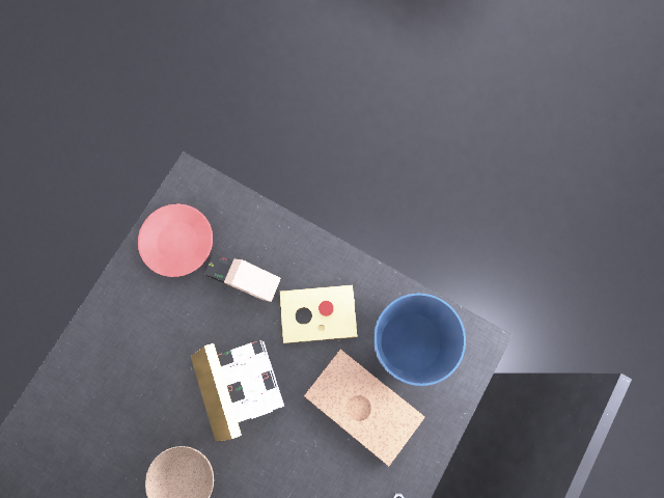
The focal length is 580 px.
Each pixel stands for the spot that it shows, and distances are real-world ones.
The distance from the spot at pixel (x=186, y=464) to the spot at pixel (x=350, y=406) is 32cm.
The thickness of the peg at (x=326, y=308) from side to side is 3cm.
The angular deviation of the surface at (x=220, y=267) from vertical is 90 deg.
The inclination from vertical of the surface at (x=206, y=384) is 28 deg.
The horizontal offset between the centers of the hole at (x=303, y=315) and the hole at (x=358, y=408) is 20cm.
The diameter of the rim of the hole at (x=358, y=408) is 5cm.
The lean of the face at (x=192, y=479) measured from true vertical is 90 deg.
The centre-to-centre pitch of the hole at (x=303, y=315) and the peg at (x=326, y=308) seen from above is 5cm.
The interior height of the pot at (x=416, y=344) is 11cm.
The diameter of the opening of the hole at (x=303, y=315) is 3cm.
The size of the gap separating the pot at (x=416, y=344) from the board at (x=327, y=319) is 4cm.
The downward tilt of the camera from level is 78 deg.
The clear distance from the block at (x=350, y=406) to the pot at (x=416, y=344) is 3cm.
